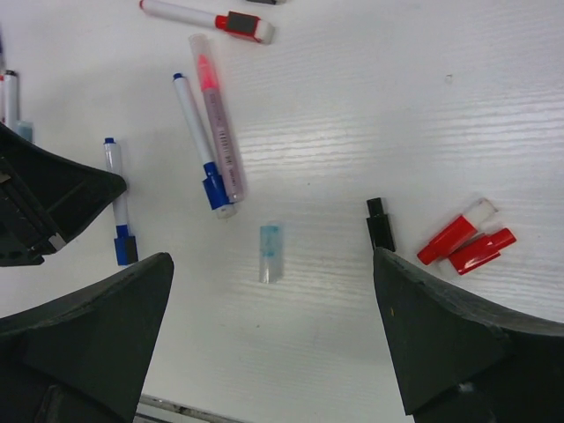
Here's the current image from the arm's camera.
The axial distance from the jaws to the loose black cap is 44 mm.
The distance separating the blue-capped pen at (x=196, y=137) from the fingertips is 138 mm.
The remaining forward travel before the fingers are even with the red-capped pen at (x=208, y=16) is 175 mm.
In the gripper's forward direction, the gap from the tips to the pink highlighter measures 120 mm.
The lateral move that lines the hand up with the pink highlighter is 39 mm left.
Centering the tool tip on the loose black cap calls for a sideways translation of 62 mm right.
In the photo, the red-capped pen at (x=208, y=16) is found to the left of the gripper.
